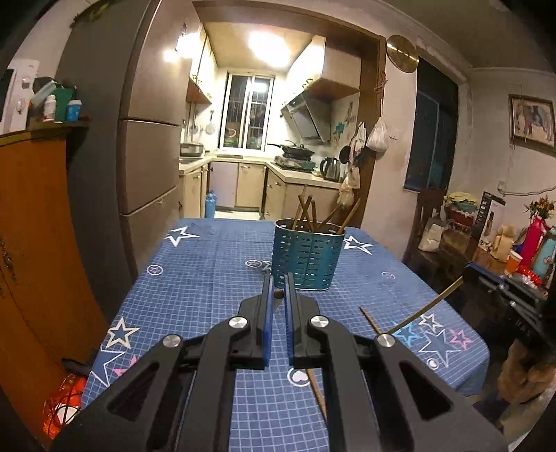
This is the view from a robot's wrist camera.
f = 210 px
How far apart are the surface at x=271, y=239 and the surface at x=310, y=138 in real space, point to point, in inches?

about 85.0 inches

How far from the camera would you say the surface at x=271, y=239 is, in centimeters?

about 70.0 centimeters

